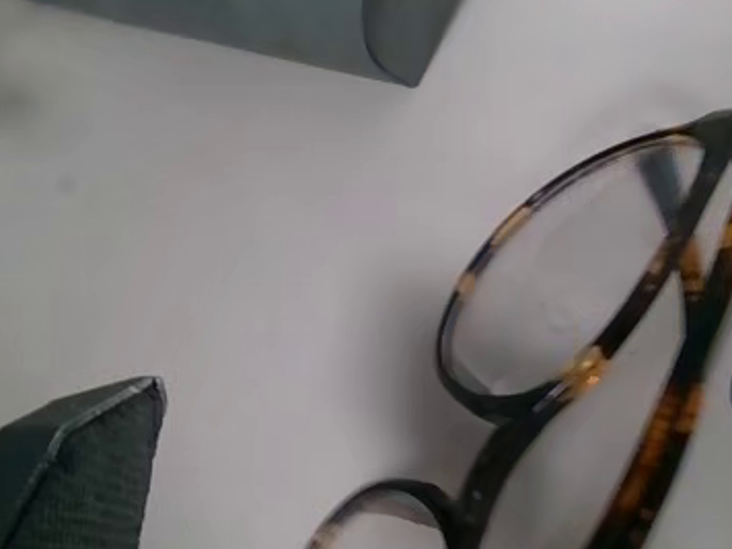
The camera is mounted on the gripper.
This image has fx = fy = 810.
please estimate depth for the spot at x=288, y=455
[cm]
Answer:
14.7 centimetres
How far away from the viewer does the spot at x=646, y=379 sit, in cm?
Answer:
12.5 centimetres
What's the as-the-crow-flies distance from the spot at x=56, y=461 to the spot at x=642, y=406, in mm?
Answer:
88 millimetres
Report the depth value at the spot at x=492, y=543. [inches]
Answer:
4.9 inches
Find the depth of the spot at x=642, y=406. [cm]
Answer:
12.3 centimetres
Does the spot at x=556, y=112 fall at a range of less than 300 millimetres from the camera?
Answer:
Yes
